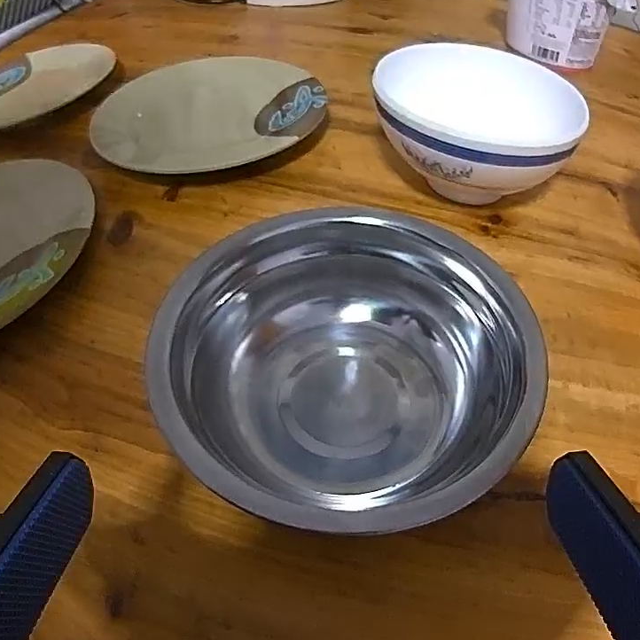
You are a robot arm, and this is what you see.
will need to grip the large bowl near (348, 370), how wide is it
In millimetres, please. About 127 mm
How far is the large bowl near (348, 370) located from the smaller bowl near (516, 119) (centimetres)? About 17.5 cm
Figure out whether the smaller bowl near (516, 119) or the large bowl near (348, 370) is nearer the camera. The large bowl
